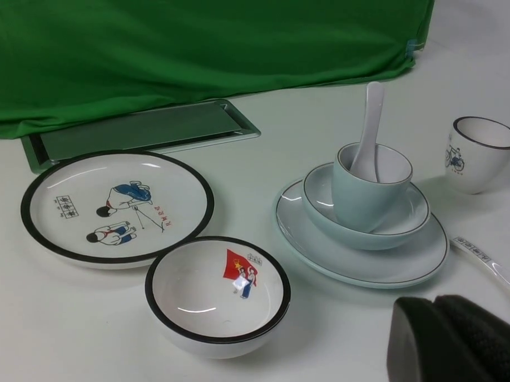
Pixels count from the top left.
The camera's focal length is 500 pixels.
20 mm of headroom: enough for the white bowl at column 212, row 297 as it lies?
no
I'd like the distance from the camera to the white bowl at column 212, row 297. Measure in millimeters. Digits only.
437
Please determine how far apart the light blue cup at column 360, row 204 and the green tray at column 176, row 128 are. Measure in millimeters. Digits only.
299
